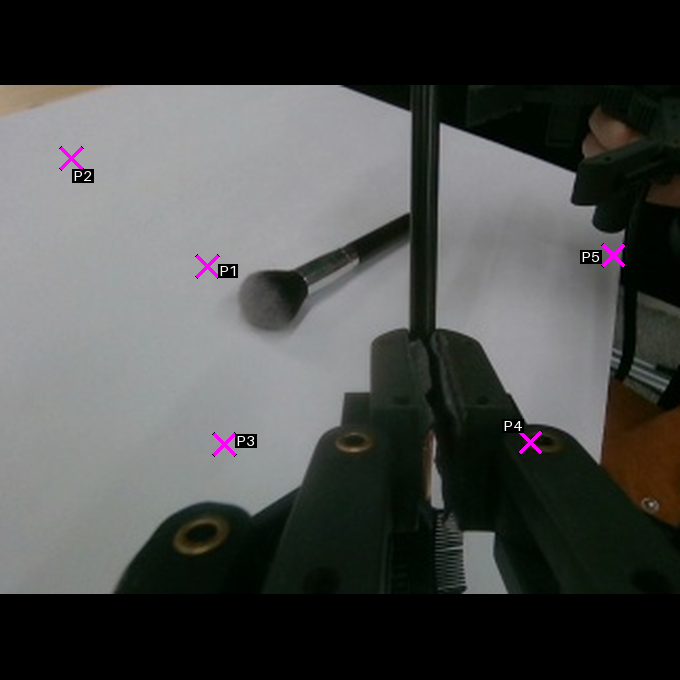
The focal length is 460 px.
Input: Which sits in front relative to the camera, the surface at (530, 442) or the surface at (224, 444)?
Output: The surface at (530, 442)
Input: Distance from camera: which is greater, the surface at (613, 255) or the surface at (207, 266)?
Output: The surface at (613, 255)
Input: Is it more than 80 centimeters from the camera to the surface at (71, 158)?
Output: Nope
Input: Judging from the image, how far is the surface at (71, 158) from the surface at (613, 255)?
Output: 45.2 centimeters
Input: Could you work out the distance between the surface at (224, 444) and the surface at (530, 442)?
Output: 18.1 centimeters
